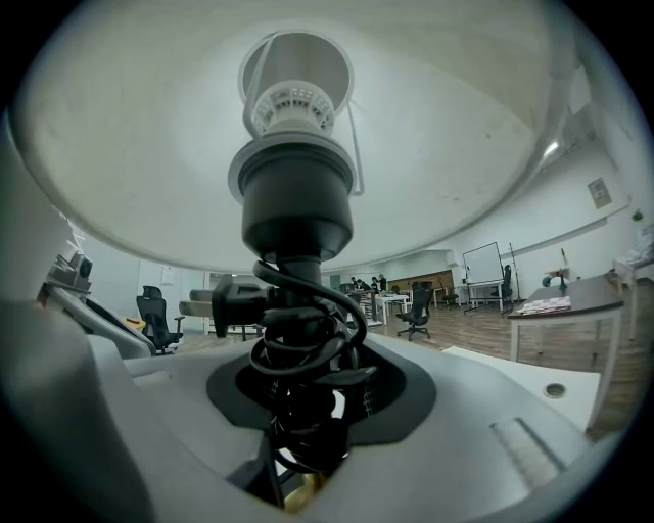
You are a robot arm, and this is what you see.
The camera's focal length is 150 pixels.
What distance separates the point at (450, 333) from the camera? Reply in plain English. The point at (450, 333) sits about 2.22 metres away.
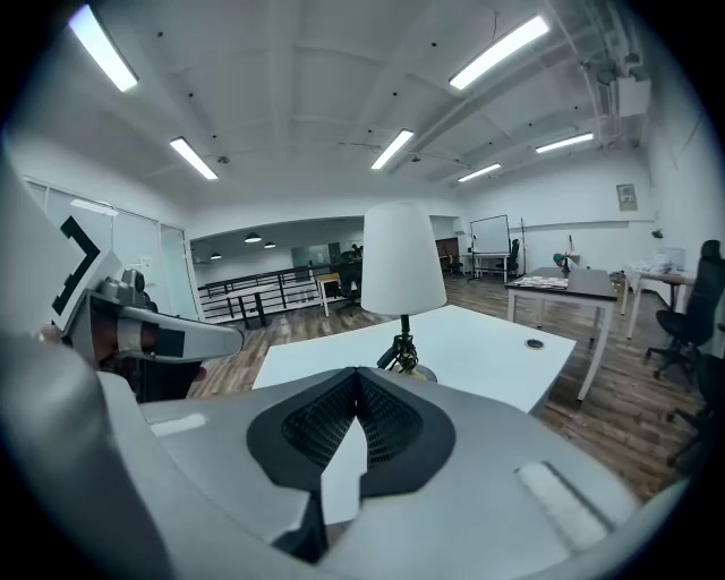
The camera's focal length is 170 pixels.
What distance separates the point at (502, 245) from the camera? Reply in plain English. The point at (502, 245) sits about 3.27 metres away.
